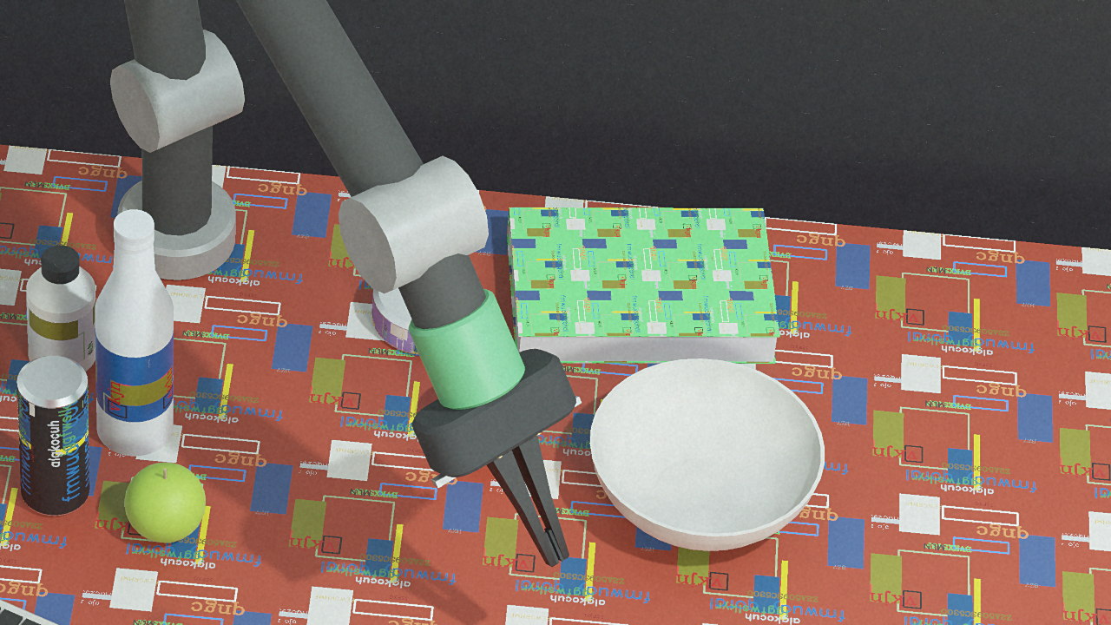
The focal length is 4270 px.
**The point at (747,485) is how far from the camera? [m] Roughly is fine.**
In camera coordinates, the point at (747,485) has a depth of 3.4 metres.

**Compute the depth of the can at pixel (53,435) in camera coordinates. [m] Roughly is fine.**
Seen from the camera, the can at pixel (53,435) lies at a depth of 3.2 metres.

**What's the 3D distance the bottle at pixel (62,308) to the book at pixel (642,284)? [m] Roughly is fine.**
The book at pixel (642,284) lies at a distance from the bottle at pixel (62,308) of about 0.5 metres.

